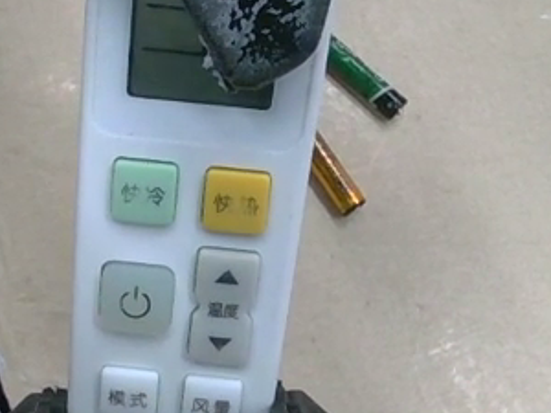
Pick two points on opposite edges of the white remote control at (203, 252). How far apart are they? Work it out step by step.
Actual span ~ 3.4 cm
Edge pixels: (78, 246), (294, 257)
Apparent span = sqrt((294 - 78)**2 + (257 - 246)**2) = 216 px
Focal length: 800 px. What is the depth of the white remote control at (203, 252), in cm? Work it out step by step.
Distance = focal length * actual span / apparent span = 800 * 3.4 / 216 = 12.6 cm
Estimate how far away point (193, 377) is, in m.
0.132
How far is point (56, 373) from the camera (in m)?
0.283
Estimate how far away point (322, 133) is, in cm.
31.2
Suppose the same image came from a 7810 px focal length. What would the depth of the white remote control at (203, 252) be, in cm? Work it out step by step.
Distance = focal length * actual span / apparent span = 7810 * 3.4 / 216 = 122.9 cm
